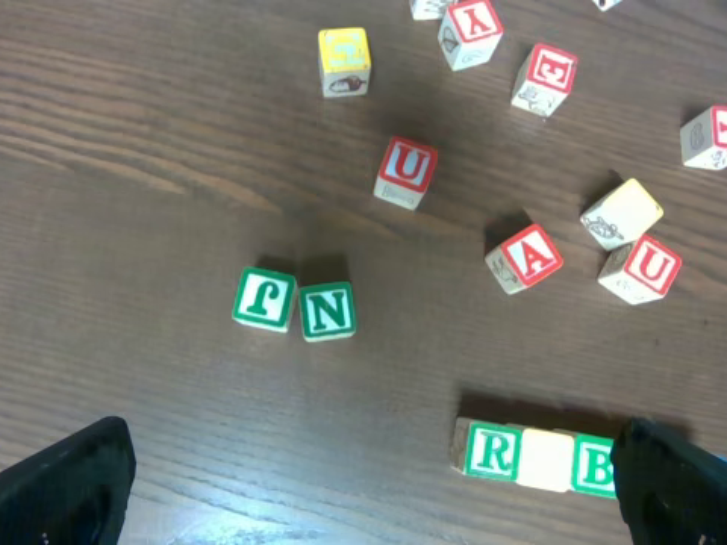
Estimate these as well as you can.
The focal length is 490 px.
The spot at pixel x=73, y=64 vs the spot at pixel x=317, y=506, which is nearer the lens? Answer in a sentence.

In the comparison between the spot at pixel x=73, y=64 and the spot at pixel x=317, y=506, the closer to the camera is the spot at pixel x=317, y=506.

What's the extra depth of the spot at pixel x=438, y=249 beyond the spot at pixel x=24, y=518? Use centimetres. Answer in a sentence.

The front-to-back separation from the spot at pixel x=24, y=518 back to the spot at pixel x=438, y=249 is 24.7 cm.

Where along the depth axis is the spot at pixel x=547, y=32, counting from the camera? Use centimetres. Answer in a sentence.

The image puts the spot at pixel x=547, y=32 at a depth of 35.9 cm.

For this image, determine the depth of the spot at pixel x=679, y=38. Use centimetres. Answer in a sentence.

The camera sees the spot at pixel x=679, y=38 at a depth of 36.8 cm.

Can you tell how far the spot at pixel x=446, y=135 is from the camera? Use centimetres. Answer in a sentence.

The range from the camera to the spot at pixel x=446, y=135 is 33.5 cm.

